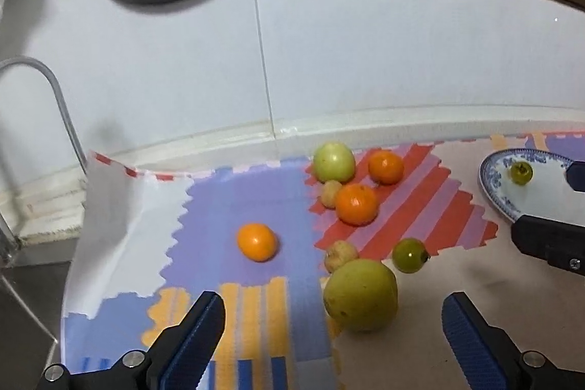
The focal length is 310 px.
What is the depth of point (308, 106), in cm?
37.5
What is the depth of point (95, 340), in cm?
19.4
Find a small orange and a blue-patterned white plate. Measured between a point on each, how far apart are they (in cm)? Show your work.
Small orange: at (355, 203), depth: about 28.3 cm
Blue-patterned white plate: at (547, 197), depth: about 31.3 cm
Gap in the image plane: about 23.8 cm
Depth gap = 31.3 - 28.3 = 3.0 cm
Total distance = sqrt(gap in the image plane^2 + depth gap^2) = sqrt(23.8^2 + 3.0^2) = 24.0 cm
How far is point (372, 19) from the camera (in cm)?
31.9
